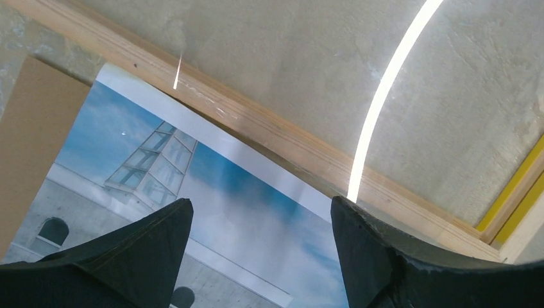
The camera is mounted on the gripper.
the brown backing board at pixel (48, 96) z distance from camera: 16.9 centimetres.
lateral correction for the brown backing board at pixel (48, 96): Left.
